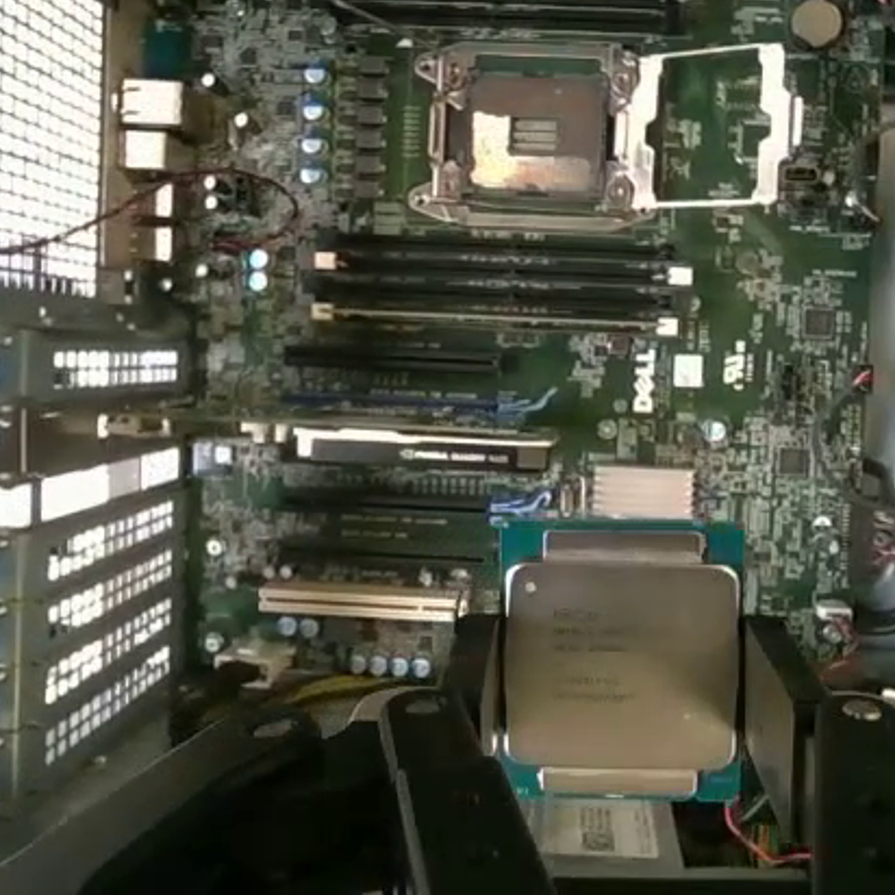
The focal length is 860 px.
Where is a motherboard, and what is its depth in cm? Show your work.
Pixel: (522, 255)
Edge pixels: (166, 287), (865, 311)
Size in the image = √((865 - 166)² + (311 - 287)²) = 699 px
Real size ≈ 29.5 cm
Depth = focal length · real size / size in the image = 860 · 29.5 / 699 = 36.3 cm
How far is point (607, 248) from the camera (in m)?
0.358
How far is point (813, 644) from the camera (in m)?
0.366
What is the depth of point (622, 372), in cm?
36.3
